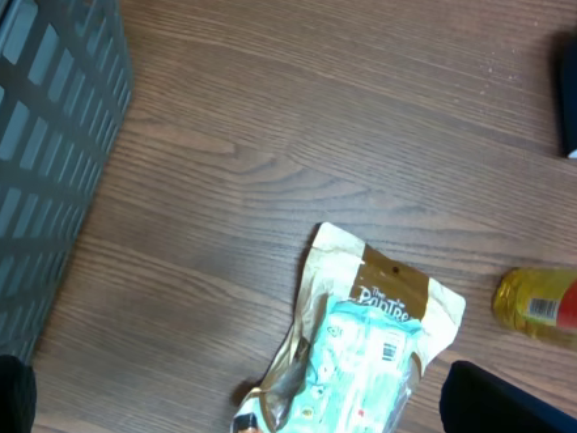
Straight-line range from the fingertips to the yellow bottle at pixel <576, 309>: 0.338m.
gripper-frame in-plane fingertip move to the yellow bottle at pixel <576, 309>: Right by 0.257m, down by 0.117m.
